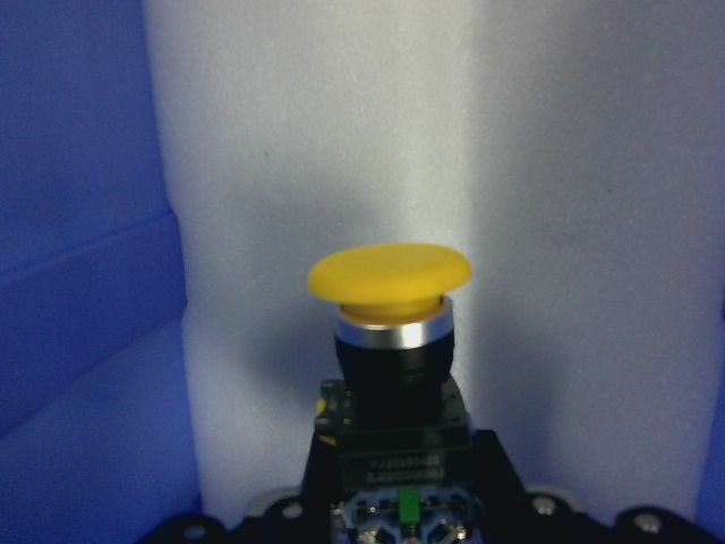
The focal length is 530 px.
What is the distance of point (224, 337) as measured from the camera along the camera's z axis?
0.598 feet

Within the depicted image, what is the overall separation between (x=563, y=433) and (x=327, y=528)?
0.343 feet

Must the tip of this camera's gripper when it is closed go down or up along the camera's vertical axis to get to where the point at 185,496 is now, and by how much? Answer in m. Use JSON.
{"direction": "down", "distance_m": 0.022}

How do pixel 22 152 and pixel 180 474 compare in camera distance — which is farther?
pixel 180 474

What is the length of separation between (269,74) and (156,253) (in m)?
0.06

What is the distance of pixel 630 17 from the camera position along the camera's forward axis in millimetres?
143

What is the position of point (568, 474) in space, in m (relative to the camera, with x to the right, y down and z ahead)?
(0.070, 0.070, 0.183)

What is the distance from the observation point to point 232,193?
0.555ft

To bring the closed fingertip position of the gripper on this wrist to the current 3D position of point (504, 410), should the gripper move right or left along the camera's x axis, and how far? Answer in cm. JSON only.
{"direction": "right", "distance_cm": 3.6}

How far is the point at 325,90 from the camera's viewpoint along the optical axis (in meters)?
0.16

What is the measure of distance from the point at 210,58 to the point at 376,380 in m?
0.11

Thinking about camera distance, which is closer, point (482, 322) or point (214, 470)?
point (482, 322)

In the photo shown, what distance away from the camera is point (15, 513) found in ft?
0.37

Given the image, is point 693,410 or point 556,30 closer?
point 556,30

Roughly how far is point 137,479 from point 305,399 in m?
0.06

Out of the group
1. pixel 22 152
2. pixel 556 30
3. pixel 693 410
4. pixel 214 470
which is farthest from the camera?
pixel 214 470

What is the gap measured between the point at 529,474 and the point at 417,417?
81mm

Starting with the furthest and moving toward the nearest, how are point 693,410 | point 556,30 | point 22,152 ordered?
1. point 693,410
2. point 556,30
3. point 22,152

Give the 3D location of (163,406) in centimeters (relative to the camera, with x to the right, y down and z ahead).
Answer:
(-6.6, 4.4, 17.2)

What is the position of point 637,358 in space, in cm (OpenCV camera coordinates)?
(8.7, 2.8, 16.9)

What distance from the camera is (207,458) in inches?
7.70

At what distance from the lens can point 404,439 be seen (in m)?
0.12

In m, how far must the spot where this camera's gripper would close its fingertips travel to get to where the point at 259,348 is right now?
0.06

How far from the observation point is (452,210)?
0.16 metres

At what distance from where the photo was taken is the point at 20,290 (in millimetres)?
112

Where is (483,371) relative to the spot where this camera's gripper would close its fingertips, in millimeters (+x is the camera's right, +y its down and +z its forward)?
(28, -24, 16)

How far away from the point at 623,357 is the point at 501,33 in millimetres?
107
